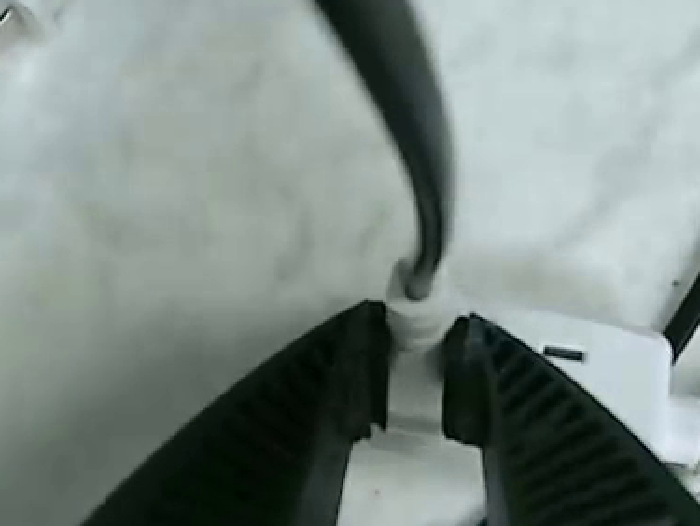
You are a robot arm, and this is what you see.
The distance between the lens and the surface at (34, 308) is 0.152 metres.
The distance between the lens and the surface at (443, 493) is 0.142 metres.
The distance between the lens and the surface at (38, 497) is 0.147 metres.
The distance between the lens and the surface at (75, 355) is 0.150 metres.
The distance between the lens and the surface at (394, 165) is 0.150 metres.
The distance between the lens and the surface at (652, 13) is 0.152 metres.
